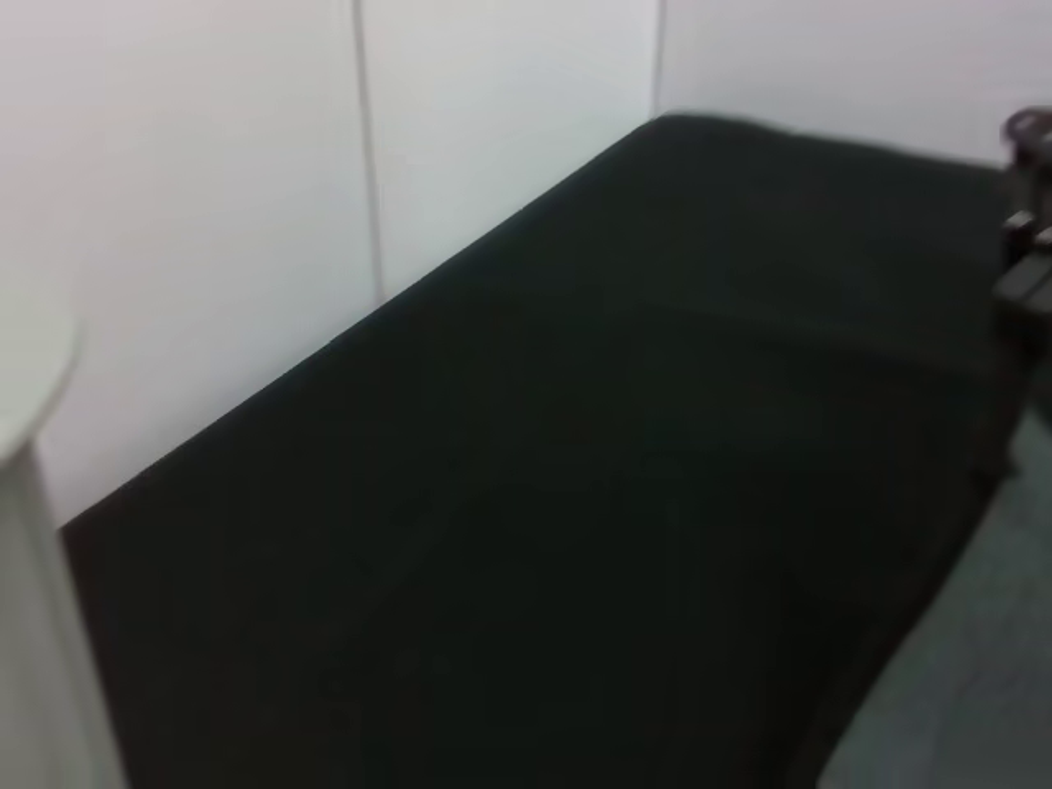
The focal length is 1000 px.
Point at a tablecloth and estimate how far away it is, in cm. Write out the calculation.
Location: (576, 462)
Edges: (179, 448), (1008, 448)
Size in the image = 1008 - 179 = 829 px
Actual size ≈ 36.3 cm
Depth = focal length · actual size / size in the image = 1000 · 36.3 / 829 = 43.8 cm
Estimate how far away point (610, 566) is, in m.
0.382
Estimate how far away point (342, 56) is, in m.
0.466
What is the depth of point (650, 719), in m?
0.324
